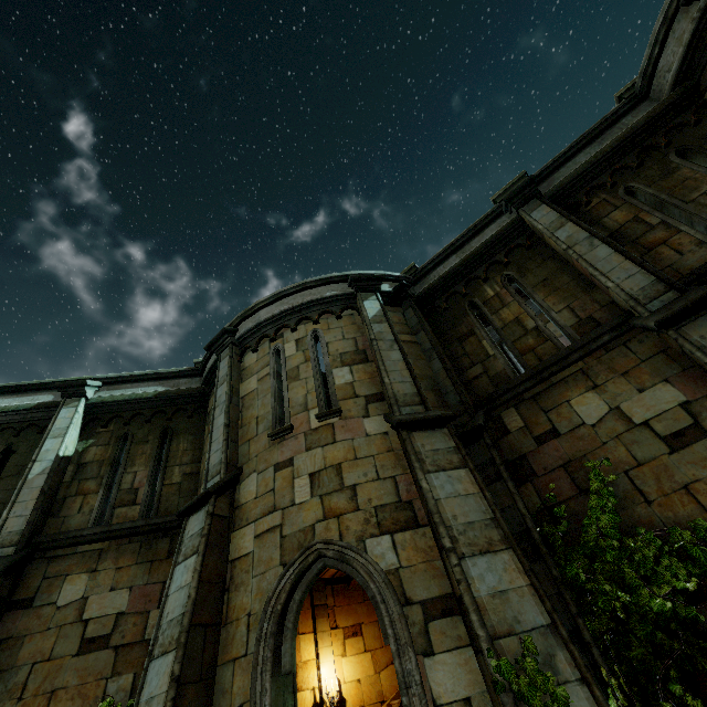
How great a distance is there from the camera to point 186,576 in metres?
5.36

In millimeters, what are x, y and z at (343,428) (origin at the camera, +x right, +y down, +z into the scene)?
(-194, 1379, 6535)

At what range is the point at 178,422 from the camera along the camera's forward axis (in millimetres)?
9625

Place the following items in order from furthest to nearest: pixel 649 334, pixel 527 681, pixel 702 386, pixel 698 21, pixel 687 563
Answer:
pixel 698 21 > pixel 649 334 > pixel 702 386 > pixel 687 563 > pixel 527 681

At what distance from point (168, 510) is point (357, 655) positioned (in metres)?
7.99

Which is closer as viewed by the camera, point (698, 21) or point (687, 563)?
point (687, 563)

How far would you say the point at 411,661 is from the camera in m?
3.92

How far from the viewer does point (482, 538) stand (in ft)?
14.5

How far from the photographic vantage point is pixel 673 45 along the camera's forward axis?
6879mm

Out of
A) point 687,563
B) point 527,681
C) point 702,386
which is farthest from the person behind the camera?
point 702,386

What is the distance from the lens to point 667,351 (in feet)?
17.5

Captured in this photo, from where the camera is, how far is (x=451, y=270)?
8891mm

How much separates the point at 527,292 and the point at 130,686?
33.0 ft

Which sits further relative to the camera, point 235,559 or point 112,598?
point 112,598

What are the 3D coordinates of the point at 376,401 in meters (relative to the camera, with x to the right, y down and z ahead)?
(0.44, 0.94, 6.90)

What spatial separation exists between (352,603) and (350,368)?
30.9 ft

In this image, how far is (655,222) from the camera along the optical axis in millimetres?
6441

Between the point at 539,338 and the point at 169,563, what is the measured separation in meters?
8.61

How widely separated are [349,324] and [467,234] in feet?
13.0

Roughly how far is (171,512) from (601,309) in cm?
972

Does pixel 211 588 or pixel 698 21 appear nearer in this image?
pixel 211 588

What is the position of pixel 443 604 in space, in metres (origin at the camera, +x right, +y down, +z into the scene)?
(1.11, 3.10, 4.37)

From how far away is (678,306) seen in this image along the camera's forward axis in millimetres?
4898
